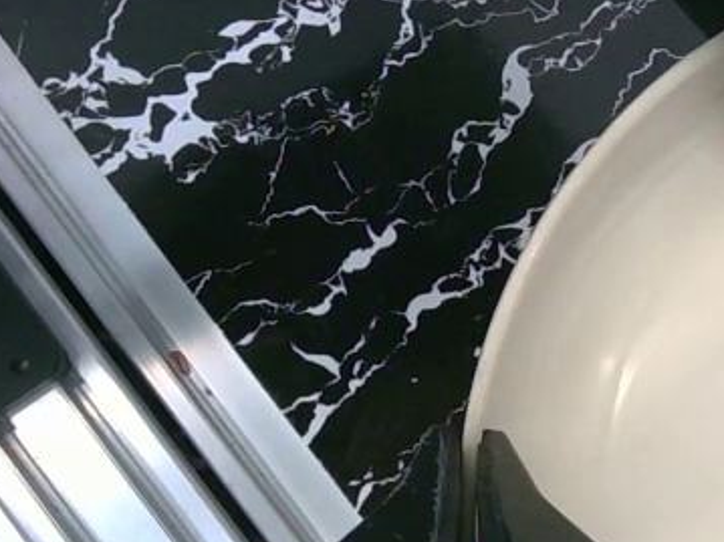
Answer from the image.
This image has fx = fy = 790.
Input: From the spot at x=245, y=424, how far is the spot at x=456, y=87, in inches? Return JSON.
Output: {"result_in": 7.0}
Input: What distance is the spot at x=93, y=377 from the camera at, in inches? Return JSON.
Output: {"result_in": 12.8}
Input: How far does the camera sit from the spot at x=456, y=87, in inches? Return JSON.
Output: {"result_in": 14.5}
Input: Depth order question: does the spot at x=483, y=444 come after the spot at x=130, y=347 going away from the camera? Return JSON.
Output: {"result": false}
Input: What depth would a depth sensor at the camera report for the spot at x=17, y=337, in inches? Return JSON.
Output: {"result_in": 12.6}
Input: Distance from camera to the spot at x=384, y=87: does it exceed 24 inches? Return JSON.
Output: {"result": false}
